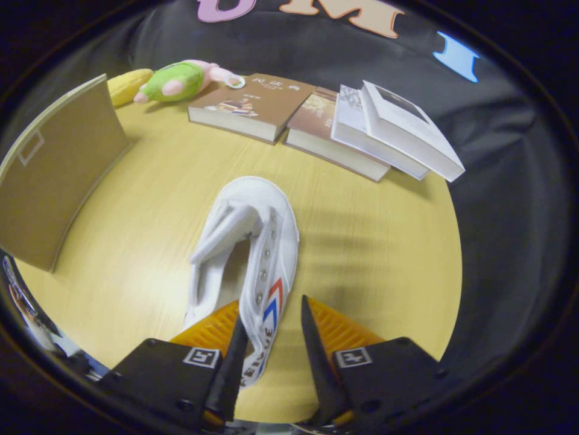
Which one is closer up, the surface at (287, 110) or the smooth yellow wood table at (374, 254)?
the smooth yellow wood table at (374, 254)
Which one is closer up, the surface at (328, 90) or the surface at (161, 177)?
the surface at (161, 177)
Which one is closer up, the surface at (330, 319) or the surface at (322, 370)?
the surface at (322, 370)
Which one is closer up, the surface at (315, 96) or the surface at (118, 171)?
the surface at (118, 171)
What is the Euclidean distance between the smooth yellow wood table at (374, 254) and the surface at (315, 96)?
0.364 metres
